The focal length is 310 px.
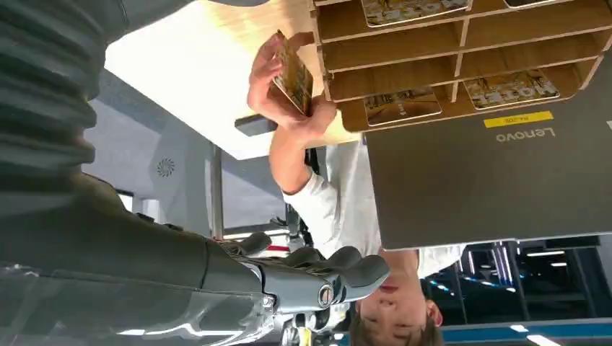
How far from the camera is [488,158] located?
14.11 inches

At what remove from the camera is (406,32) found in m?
0.233

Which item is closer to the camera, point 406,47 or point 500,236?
point 406,47

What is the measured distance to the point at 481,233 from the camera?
1.055 ft

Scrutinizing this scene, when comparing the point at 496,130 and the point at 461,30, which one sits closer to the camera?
the point at 461,30

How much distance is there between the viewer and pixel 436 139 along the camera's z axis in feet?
1.263

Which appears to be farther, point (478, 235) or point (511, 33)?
point (478, 235)

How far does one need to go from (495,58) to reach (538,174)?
0.574 ft

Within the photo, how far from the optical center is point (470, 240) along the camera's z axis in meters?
0.320

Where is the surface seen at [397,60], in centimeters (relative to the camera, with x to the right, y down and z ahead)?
(6.6, -8.4, 22.6)

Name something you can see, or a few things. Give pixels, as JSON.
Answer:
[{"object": "card", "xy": [294, 74]}]

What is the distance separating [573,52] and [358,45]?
0.152 metres

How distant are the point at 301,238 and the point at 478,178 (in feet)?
5.690

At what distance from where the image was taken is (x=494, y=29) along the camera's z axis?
0.716ft

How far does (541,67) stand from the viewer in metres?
0.225

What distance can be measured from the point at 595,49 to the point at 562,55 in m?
0.018

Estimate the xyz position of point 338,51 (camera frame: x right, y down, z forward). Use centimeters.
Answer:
(2.5, -9.6, 24.0)

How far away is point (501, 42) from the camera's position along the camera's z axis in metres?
0.213
